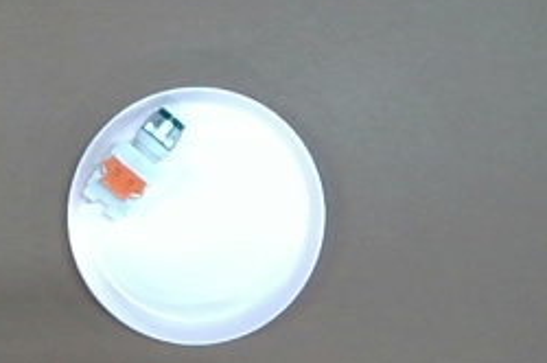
### Any idea how wide the round white plate is?
1) 7.3 inches 2) 4.2 inches 3) 12.7 inches
1)

### For this image, determine the depth of the round white plate.
1) 12.3 inches 2) 24.6 inches
2)

